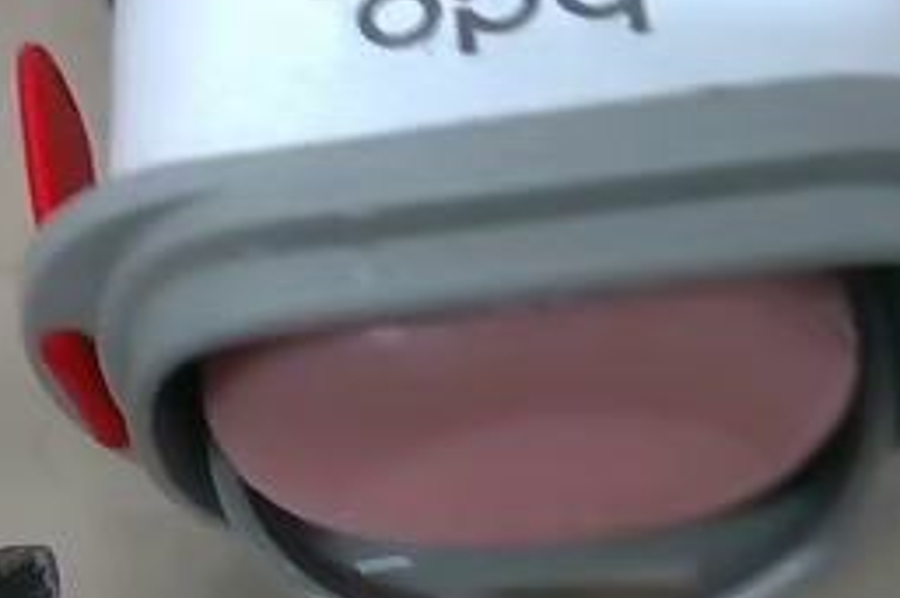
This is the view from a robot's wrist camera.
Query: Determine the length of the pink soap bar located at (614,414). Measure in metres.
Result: 0.044 metres
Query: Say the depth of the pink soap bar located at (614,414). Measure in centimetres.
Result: 9.7 centimetres
